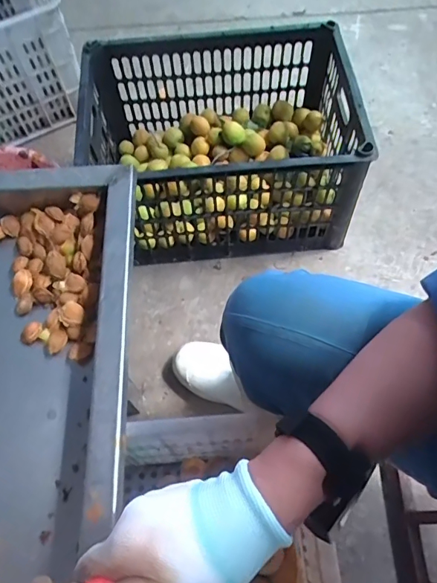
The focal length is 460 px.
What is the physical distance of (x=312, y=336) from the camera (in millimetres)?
377

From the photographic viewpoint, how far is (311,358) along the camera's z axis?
381mm

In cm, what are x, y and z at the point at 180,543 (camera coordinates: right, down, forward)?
(-2.2, 14.8, 27.2)

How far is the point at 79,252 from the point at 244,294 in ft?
0.617

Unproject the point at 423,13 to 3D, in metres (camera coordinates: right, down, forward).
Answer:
(0.551, -0.746, 1.240)

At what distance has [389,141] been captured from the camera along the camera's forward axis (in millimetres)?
1084

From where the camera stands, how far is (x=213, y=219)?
88.2 centimetres

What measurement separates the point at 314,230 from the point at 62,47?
0.669 metres

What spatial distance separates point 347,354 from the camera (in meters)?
0.378

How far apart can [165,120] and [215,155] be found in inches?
6.35

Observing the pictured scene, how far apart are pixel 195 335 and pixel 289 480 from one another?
61.4cm

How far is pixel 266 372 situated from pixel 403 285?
2.077 feet

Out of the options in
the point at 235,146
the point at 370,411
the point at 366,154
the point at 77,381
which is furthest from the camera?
the point at 235,146

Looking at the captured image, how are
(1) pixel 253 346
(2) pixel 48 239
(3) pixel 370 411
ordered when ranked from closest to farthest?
(3) pixel 370 411
(1) pixel 253 346
(2) pixel 48 239

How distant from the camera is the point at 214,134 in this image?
3.186ft

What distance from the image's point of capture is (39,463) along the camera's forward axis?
41.3 cm

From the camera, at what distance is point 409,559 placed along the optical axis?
699mm

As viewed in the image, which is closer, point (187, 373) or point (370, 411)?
point (370, 411)

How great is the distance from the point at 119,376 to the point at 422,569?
59.0 centimetres

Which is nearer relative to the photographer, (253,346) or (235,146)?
(253,346)

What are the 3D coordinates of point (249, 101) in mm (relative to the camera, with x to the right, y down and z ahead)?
(67, -414, 1008)

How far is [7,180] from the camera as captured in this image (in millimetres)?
501

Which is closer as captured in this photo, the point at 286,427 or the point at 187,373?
the point at 286,427
